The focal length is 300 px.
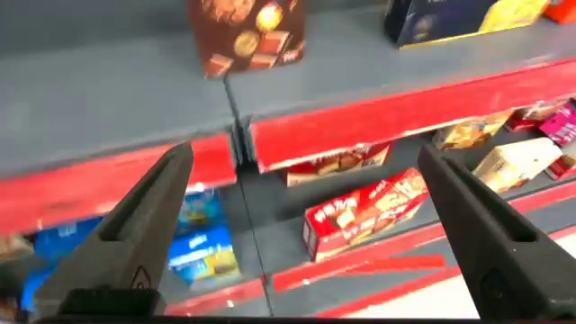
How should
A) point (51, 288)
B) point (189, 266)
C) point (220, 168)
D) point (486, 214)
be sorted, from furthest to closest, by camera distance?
point (189, 266)
point (220, 168)
point (486, 214)
point (51, 288)

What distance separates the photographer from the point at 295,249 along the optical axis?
596 mm

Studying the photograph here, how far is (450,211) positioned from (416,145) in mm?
709

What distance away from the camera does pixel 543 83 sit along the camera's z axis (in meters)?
0.283

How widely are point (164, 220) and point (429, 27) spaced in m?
0.288

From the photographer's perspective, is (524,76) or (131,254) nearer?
(131,254)

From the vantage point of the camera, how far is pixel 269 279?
1.893ft

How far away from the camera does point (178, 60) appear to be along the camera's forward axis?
10.86 inches

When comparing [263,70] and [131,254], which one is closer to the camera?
[131,254]

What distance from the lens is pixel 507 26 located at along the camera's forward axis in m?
0.296

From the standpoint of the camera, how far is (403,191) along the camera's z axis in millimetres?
547

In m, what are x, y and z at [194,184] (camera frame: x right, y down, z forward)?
(-0.073, 0.019, 0.239)

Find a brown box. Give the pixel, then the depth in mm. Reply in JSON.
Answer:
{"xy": [247, 32], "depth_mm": 235}

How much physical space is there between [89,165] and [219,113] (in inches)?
3.94

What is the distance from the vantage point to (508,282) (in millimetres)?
73

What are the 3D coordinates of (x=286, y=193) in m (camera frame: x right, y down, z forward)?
(0.002, 0.074, 0.669)

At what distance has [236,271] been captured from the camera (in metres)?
0.556

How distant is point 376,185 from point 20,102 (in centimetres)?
50.5
